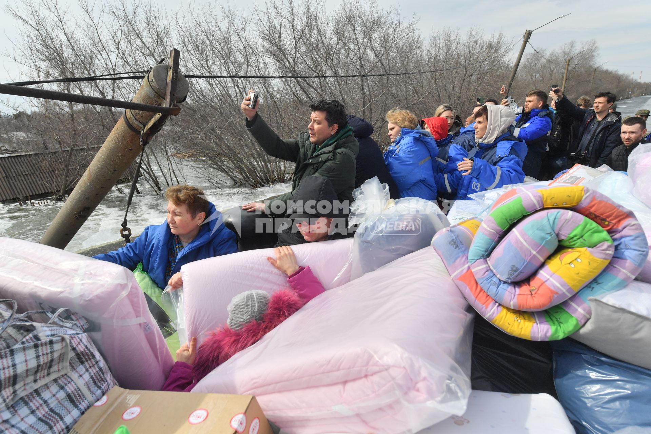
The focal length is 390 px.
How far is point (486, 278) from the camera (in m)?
1.389
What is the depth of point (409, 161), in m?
2.761
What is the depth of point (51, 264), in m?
1.377
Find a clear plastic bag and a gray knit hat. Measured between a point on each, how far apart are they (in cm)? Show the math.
Clear plastic bag: at (389, 225), depth ≈ 195.0 cm
Gray knit hat: at (247, 308), depth ≈ 170.4 cm
Gap in the image plane ≈ 74.7 cm
Depth gap = 195.0 − 170.4 = 24.6 cm
Total distance = √(gap in the image plane² + depth gap²) = √(74.7² + 24.6²) = 78.6 cm
